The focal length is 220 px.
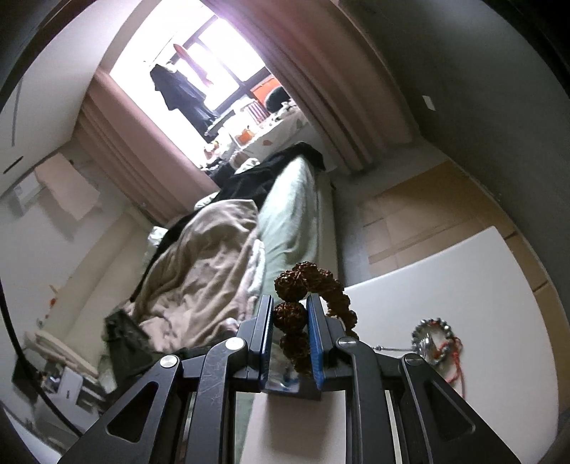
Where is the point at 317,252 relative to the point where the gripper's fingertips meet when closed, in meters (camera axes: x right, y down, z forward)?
(0.102, -0.013, 0.642)

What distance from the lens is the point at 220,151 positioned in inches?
86.71

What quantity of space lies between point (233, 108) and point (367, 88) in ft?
3.394

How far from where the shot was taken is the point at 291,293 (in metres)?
0.115

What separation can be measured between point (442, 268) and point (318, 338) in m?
0.273

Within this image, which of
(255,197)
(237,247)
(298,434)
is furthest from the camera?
(255,197)

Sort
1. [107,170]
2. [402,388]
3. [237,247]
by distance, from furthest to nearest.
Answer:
[107,170] > [237,247] > [402,388]

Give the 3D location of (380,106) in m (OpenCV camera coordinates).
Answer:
(0.606, -0.915, 1.143)

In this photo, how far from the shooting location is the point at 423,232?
82.8 cm

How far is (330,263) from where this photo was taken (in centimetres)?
84.1

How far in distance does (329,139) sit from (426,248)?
3.181ft

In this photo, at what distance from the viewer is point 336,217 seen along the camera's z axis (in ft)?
4.369

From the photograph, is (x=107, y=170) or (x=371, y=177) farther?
(x=107, y=170)

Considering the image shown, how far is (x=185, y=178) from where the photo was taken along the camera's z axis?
171.5 cm

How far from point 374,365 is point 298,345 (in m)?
0.055

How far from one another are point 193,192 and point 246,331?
6.485 ft

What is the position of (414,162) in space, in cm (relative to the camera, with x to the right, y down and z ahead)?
(80.8, -53.4, 116.7)

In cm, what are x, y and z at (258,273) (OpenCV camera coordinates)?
(-7.7, 7.1, 56.9)

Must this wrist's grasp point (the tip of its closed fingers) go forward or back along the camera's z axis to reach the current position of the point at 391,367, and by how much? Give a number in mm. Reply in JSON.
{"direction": "back", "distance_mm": 63}

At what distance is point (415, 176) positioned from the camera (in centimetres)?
108.5

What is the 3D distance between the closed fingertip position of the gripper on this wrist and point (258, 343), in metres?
0.051

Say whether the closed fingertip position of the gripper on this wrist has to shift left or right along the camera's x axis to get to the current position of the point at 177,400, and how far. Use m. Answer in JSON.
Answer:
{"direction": "left", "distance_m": 0.038}

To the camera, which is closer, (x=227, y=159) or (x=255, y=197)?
(x=255, y=197)

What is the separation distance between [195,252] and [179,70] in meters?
2.232

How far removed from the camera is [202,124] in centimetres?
177.0

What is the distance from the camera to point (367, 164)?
1.429 m

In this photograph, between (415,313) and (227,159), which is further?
(227,159)
